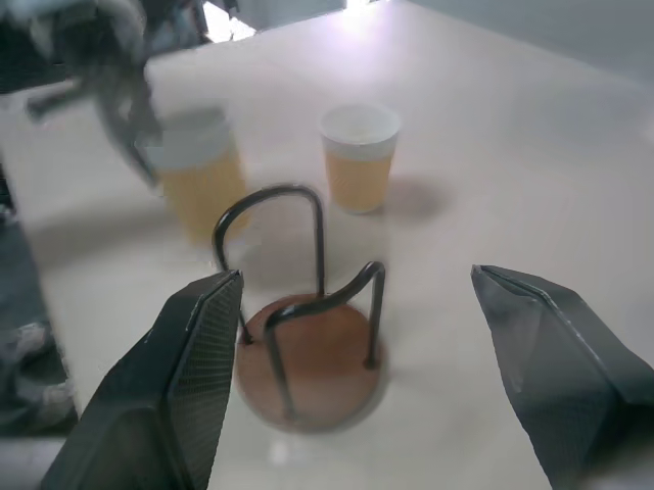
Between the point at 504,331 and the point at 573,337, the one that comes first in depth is the point at 573,337.
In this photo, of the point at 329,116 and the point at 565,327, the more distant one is the point at 329,116.
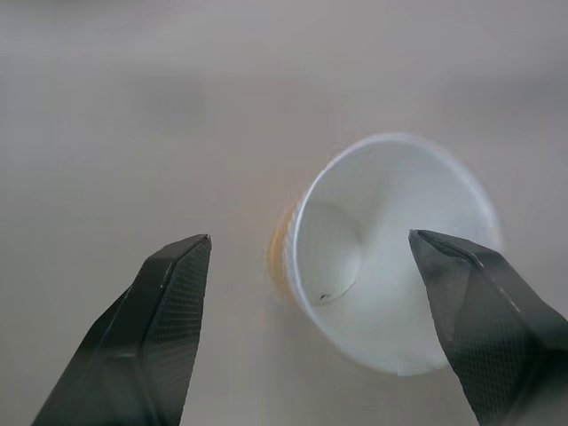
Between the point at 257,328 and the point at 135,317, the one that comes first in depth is the point at 135,317.
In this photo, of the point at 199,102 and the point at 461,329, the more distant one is the point at 199,102.
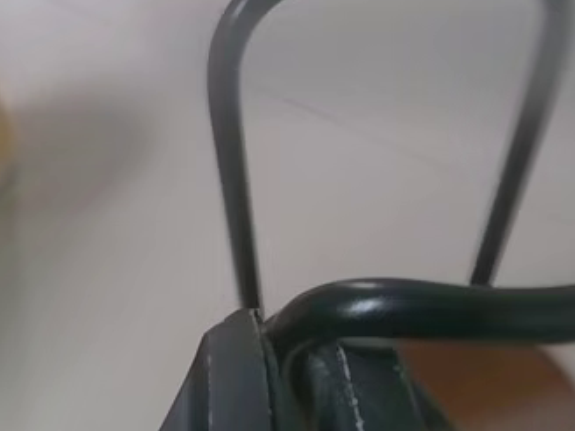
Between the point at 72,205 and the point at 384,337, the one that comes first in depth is the point at 384,337.
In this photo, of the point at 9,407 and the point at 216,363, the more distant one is the point at 9,407.
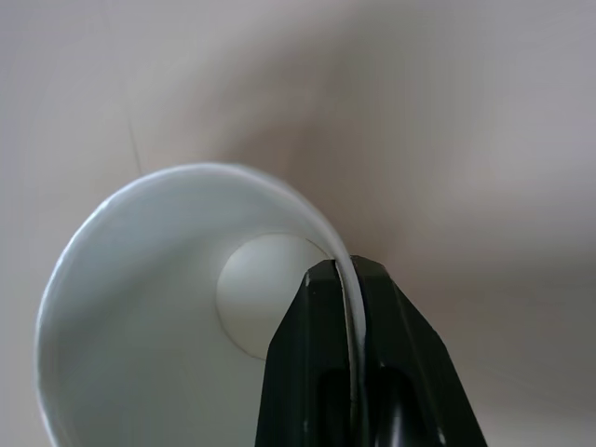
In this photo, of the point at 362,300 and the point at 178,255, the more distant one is the point at 178,255.
